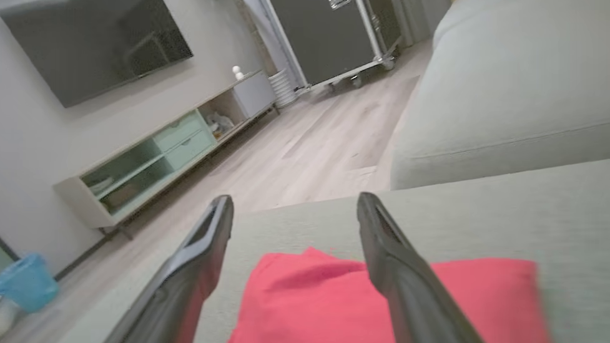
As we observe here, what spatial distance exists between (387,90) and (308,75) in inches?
32.74

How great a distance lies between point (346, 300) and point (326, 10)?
257.1cm

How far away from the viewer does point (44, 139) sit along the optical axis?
1809 millimetres

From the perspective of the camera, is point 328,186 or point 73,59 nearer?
point 328,186

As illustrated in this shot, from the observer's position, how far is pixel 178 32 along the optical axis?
2.659m

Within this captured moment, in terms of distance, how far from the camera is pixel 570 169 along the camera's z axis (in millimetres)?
300

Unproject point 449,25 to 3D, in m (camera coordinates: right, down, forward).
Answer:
(0.671, -0.680, 1.460)

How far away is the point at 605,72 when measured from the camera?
1.432ft

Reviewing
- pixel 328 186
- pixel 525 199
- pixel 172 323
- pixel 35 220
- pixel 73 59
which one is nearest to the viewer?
pixel 172 323

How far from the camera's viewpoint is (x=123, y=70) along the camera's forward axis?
220.4cm

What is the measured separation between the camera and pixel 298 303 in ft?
0.742

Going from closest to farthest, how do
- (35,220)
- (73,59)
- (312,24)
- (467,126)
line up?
1. (467,126)
2. (35,220)
3. (73,59)
4. (312,24)

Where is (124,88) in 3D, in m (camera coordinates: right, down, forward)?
(-1.367, -0.633, 2.271)

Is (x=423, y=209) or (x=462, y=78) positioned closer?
(x=423, y=209)

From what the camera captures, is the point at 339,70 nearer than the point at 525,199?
No

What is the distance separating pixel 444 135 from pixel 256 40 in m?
3.187

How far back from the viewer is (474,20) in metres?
1.100

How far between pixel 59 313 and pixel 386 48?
2.777 m

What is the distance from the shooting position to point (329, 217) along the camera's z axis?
39.5cm

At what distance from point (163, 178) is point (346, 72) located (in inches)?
65.84

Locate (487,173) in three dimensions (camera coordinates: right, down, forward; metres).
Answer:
(0.268, 0.003, 0.460)

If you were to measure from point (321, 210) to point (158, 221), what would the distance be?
1.812 metres

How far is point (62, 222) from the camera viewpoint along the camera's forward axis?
181.0 centimetres
